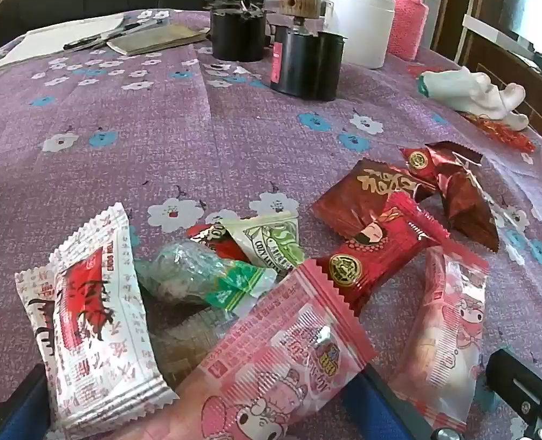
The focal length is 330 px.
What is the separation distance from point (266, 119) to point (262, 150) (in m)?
0.039

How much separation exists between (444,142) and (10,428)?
0.259 meters

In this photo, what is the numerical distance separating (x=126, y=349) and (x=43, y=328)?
0.038 m

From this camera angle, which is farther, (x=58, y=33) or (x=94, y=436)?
(x=58, y=33)

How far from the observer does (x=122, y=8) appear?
42.66 inches

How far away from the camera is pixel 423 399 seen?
3.98 inches

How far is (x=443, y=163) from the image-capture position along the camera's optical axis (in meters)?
0.194

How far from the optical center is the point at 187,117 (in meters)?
0.220

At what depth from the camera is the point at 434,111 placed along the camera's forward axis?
0.929ft

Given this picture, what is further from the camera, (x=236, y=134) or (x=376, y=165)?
(x=236, y=134)

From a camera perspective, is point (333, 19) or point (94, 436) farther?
point (333, 19)

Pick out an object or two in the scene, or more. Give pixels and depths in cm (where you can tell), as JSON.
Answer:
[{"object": "green packet", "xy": [235, 283], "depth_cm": 10.9}, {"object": "pink-sleeved bottle", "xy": [407, 8]}, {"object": "pink cartoon packet", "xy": [246, 401], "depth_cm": 7.9}, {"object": "white-and-red packet", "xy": [95, 326], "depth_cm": 8.2}, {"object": "white jar", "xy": [359, 24], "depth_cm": 33.8}, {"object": "white cloth", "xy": [472, 94]}]

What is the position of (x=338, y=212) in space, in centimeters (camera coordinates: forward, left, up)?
(16.3, -3.3, 0.4)

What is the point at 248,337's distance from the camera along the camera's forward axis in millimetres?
89

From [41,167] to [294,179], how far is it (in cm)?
15.4

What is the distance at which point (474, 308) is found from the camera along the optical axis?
12.4 cm

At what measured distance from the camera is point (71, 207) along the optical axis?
15.0 cm

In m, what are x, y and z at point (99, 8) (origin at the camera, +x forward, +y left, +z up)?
(1.057, 0.642, 0.928)
